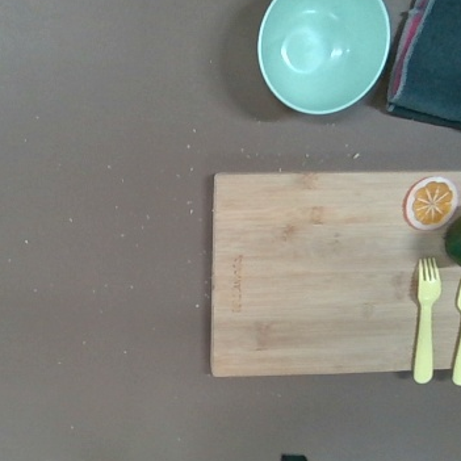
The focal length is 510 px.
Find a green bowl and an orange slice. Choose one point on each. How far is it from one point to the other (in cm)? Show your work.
Green bowl: pixel (325, 33), depth ≈ 48.1 cm
Orange slice: pixel (432, 197), depth ≈ 53.7 cm
Offset across the image ≈ 19.8 cm
Depth offset = 53.7 - 48.1 = 5.6 cm
Distance = √(offset across the image² + depth offset²) = √(19.8² + 5.6²) = 20.6 cm
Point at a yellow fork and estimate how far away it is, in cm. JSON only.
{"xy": [430, 286], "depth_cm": 56.3}
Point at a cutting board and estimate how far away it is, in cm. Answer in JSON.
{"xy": [315, 250], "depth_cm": 55.6}
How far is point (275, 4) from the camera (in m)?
0.444
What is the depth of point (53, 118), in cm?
51.7
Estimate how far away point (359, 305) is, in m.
0.579
